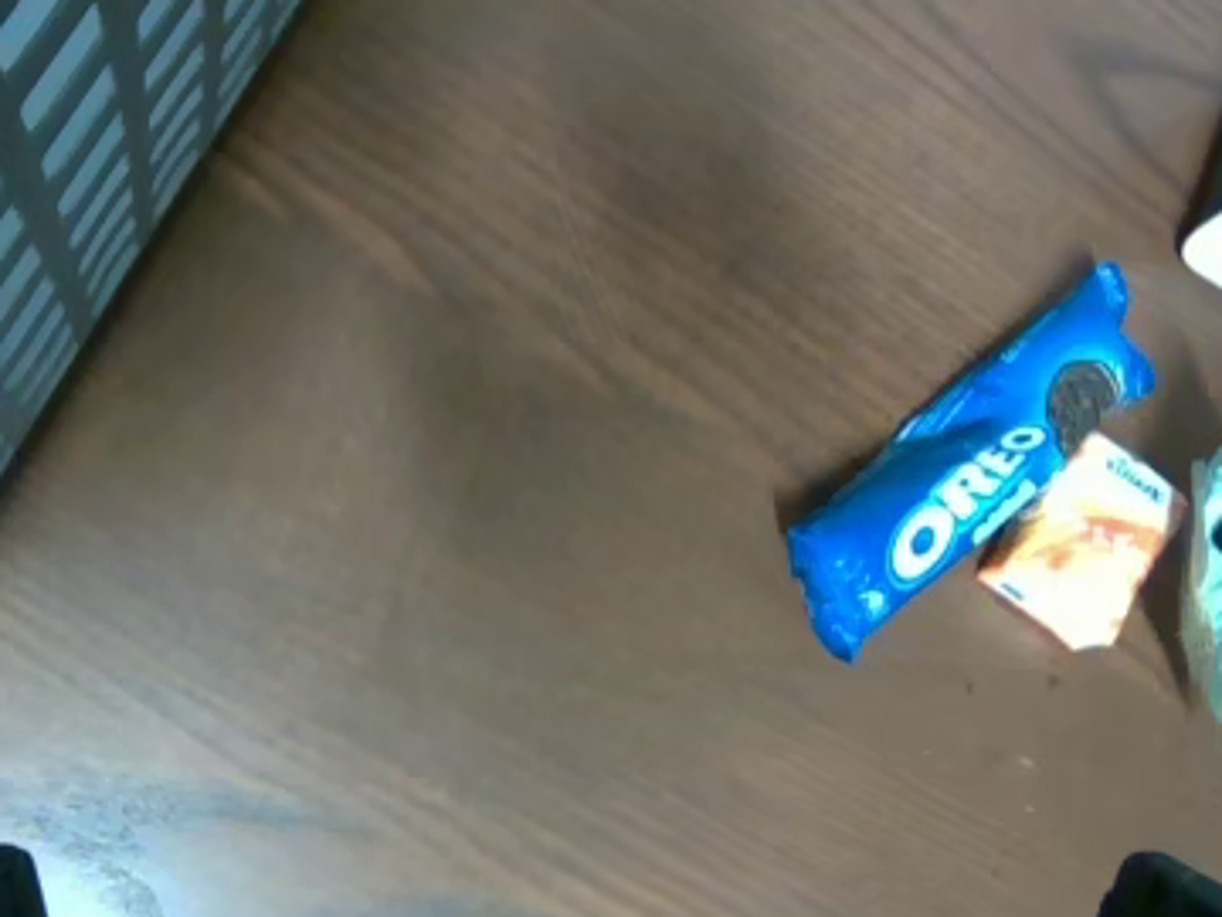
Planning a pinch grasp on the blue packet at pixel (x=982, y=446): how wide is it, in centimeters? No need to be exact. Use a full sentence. The real-world width of the blue packet at pixel (x=982, y=446) is close to 5 centimeters.
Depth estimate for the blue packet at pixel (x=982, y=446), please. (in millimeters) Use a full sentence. The blue packet at pixel (x=982, y=446) has a depth from the camera of 414 millimeters.
